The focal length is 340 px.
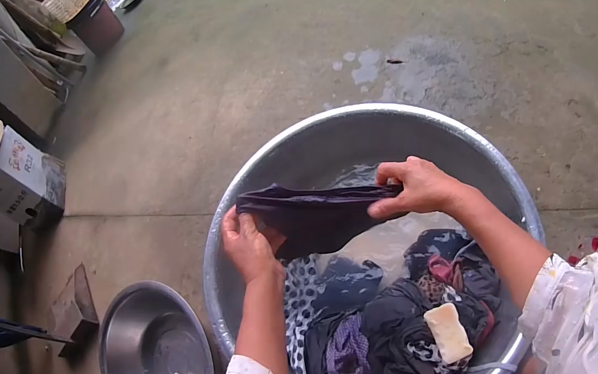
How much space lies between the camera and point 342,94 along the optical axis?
39.81 inches

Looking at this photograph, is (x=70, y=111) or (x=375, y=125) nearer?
(x=375, y=125)

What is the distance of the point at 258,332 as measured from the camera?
367 millimetres

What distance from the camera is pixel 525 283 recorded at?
0.929 feet

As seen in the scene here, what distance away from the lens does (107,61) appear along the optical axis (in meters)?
1.87

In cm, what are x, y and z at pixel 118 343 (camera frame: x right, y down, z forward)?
(-54.8, 43.1, 79.4)

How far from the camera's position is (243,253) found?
1.412 ft

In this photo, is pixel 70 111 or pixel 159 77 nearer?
pixel 159 77

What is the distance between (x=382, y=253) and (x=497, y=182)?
29.1 centimetres

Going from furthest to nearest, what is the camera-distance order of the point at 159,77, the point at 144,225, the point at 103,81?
the point at 103,81 > the point at 159,77 > the point at 144,225

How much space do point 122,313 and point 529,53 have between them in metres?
1.52

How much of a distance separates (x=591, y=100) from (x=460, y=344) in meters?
0.91

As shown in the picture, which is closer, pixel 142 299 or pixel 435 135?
pixel 435 135

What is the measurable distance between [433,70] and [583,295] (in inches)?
34.98

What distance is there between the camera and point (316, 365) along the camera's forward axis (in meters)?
0.57

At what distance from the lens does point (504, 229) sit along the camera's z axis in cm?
32.1

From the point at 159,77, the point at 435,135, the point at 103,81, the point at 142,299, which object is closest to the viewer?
the point at 435,135

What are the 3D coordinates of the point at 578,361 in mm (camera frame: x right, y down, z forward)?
(237, 157, 187)

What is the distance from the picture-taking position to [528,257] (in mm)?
289

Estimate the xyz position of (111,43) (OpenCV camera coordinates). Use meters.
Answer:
(-1.341, -0.964, 1.905)

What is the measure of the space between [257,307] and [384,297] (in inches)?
13.79

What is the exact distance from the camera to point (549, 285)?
0.26m

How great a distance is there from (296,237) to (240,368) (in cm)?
24.7
